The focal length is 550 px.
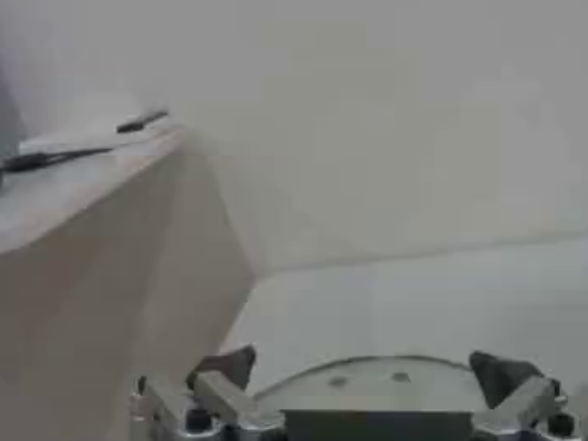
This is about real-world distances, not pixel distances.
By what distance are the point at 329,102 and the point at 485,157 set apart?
198 mm

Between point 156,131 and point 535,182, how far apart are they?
44.9cm

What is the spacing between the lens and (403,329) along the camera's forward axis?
0.55m

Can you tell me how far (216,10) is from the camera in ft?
2.15

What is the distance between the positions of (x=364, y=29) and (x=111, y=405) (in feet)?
2.22

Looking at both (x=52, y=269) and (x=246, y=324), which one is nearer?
(x=246, y=324)

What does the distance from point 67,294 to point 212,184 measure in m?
0.29

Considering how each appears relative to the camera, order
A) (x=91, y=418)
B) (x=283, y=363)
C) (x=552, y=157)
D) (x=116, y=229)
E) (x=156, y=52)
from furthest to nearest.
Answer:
(x=91, y=418) → (x=116, y=229) → (x=156, y=52) → (x=552, y=157) → (x=283, y=363)

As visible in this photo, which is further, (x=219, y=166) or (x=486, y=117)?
(x=219, y=166)

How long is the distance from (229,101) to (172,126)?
2.96 inches

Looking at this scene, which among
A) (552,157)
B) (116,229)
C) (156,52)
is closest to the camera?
(552,157)

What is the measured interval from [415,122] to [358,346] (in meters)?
0.28

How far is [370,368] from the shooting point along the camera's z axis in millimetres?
479

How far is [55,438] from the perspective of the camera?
0.93m

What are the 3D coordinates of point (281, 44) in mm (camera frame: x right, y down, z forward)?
(-13, -207, 652)

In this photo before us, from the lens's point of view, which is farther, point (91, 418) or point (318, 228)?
point (91, 418)

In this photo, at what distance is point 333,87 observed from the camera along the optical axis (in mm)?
656

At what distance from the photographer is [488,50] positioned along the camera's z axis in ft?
1.99

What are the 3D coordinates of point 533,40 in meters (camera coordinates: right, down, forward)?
(0.267, -0.200, 0.592)

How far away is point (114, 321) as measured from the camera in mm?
830

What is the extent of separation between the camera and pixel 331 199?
2.303ft

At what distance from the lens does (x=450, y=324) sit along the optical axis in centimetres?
53.6

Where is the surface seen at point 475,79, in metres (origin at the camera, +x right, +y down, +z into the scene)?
(0.209, -0.162, 0.619)
